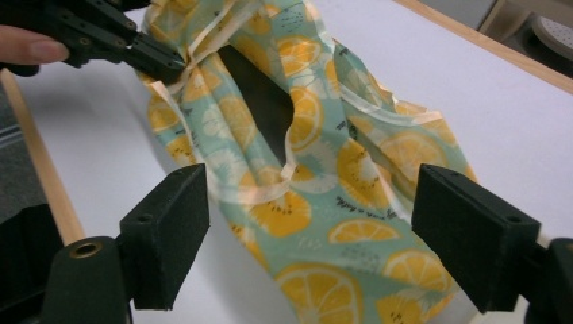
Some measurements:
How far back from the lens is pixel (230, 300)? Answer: Roughly 7.5 in
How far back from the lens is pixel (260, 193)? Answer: Roughly 7.2 in
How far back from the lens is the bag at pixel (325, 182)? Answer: Roughly 7.3 in
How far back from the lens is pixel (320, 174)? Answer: Roughly 7.4 in
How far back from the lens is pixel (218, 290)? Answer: Roughly 7.7 in
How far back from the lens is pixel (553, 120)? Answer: Roughly 12.5 in
